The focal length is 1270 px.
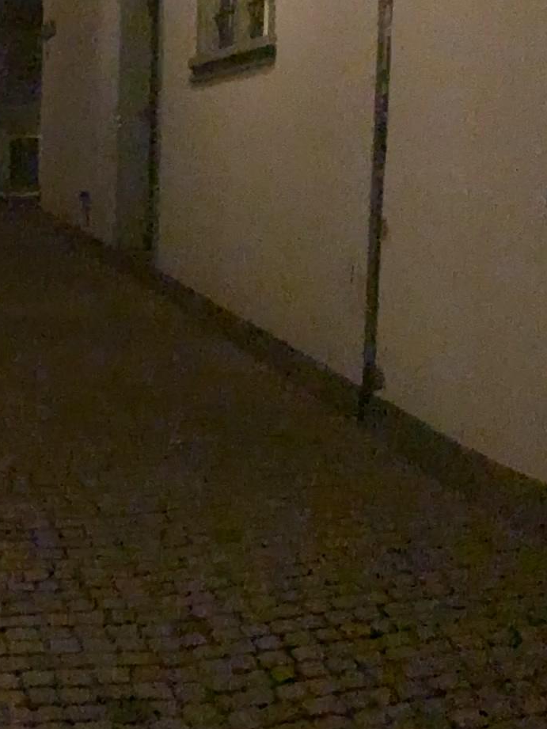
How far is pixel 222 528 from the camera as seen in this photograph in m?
4.71

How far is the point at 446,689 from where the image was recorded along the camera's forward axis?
3.52 m

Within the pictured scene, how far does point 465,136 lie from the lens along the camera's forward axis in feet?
16.2

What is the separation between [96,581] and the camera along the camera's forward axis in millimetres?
4182

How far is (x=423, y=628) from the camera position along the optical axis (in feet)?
12.7

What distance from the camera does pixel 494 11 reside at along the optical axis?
4703mm

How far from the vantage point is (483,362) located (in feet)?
16.2

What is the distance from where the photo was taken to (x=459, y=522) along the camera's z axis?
15.5ft

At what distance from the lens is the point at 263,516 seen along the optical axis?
190 inches
